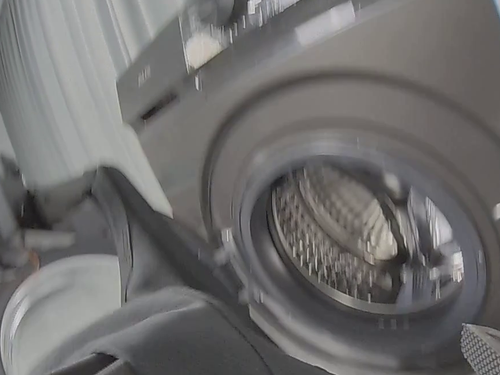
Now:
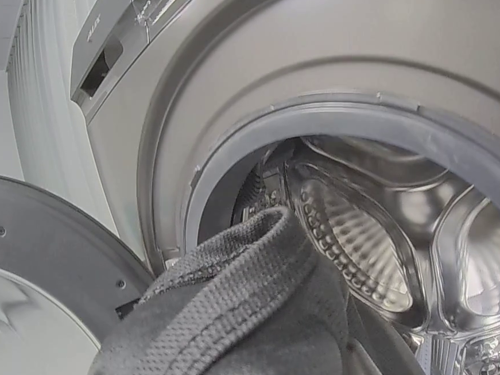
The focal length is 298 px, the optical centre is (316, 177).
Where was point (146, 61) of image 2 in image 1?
[203, 110]
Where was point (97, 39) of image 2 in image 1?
[152, 85]
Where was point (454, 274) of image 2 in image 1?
[426, 228]
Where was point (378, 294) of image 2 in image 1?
[371, 245]
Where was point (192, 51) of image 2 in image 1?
[240, 108]
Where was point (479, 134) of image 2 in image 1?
[403, 161]
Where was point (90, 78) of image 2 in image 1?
[149, 111]
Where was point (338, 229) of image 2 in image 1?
[337, 198]
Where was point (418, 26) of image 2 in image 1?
[372, 109]
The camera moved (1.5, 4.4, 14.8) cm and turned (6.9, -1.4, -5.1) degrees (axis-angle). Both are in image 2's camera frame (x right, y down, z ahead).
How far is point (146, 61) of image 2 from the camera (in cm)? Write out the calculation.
Match in image 1: (203, 110)
Lens distortion: too large to triangulate
Estimated depth ≈ 21.8 cm
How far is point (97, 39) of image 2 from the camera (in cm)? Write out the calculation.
Match in image 1: (152, 85)
Lens distortion: too large to triangulate
Estimated depth ≈ 24.9 cm
